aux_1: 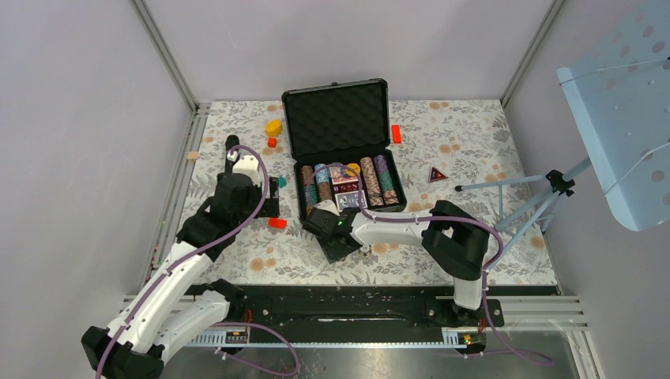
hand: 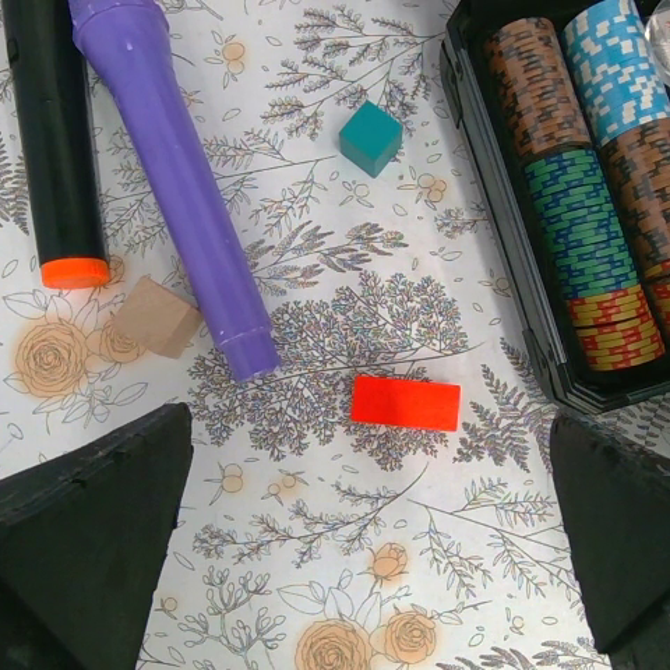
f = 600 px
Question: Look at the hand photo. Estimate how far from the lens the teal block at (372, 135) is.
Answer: About 31.5 centimetres from the camera.

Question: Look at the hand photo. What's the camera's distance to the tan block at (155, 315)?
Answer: Close to 29.8 centimetres.

